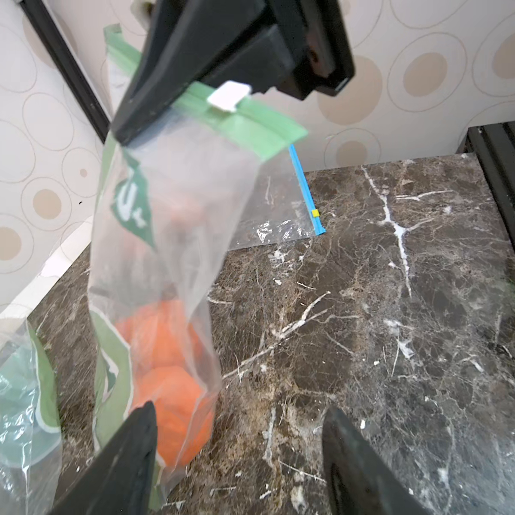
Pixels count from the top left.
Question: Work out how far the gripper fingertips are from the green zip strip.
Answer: 0.08 meters.

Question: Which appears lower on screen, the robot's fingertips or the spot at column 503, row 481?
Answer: The spot at column 503, row 481.

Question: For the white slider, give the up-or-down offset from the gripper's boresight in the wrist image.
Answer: 0.09 meters up.

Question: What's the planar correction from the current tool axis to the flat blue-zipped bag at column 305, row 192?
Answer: 0.11 meters to the right, 0.04 meters down.

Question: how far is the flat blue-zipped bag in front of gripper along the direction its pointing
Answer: 0.41 meters.

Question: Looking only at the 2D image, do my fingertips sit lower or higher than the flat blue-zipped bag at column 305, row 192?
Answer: Lower.

